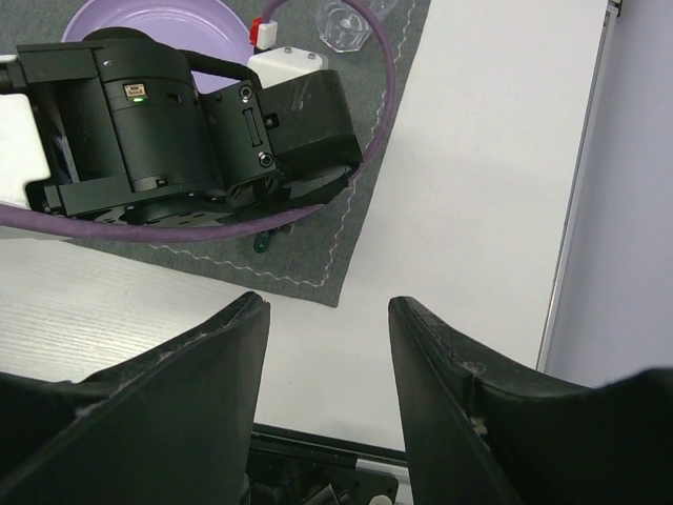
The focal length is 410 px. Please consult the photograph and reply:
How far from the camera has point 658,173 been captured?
1.575 ft

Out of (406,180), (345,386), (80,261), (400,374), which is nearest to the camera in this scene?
(400,374)

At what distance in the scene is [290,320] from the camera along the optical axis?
0.454m

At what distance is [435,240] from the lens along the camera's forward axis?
496 millimetres

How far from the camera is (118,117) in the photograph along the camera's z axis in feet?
0.531

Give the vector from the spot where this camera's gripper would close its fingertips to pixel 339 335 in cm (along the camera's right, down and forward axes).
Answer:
(0.8, 7.8, 31.4)

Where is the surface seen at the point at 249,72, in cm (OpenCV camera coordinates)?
(-4.5, -9.5, 22.1)

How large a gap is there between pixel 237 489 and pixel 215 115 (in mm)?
172

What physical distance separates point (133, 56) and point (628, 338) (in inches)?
21.32

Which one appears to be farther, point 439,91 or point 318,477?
point 439,91

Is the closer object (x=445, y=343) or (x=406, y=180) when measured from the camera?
(x=445, y=343)

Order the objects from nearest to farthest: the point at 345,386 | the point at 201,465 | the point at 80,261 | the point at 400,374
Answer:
the point at 201,465
the point at 400,374
the point at 80,261
the point at 345,386

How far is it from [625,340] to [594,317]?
0.166ft

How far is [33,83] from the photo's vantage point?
0.151 metres

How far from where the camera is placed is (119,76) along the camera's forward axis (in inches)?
6.39

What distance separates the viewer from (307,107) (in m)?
0.215

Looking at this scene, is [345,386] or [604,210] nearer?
[345,386]

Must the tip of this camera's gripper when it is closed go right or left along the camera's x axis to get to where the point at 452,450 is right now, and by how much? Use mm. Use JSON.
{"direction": "right", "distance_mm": 23}

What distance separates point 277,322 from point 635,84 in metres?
0.562

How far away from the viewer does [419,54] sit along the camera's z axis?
0.508 metres

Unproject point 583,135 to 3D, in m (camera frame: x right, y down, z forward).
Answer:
(0.339, -0.155, 0.556)

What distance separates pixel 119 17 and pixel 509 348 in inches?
22.84

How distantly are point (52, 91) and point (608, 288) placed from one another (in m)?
0.578

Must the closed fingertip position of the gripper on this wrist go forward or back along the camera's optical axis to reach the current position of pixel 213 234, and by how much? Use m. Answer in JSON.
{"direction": "forward", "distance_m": 0.073}

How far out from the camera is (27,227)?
149 millimetres

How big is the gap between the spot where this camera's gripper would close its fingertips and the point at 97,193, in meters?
0.096

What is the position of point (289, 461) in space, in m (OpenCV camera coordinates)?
(-0.048, 0.231, 0.447)
